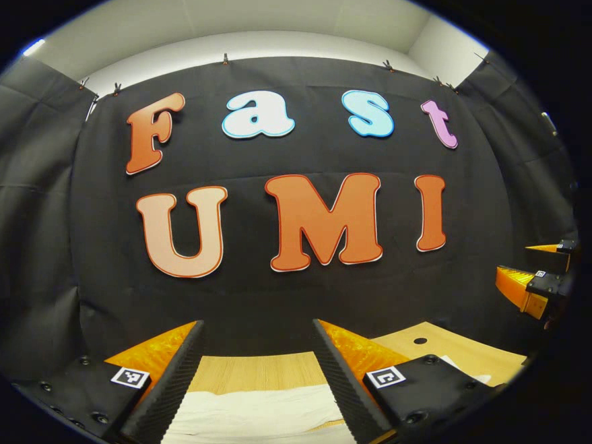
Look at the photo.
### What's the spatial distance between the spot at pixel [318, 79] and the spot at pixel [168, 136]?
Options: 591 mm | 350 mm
591 mm

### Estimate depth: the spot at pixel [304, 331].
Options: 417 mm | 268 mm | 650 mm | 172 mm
650 mm

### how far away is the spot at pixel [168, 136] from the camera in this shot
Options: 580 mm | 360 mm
580 mm

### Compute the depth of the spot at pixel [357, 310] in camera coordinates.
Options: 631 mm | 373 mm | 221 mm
631 mm

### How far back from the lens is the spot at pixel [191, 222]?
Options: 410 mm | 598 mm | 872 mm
598 mm

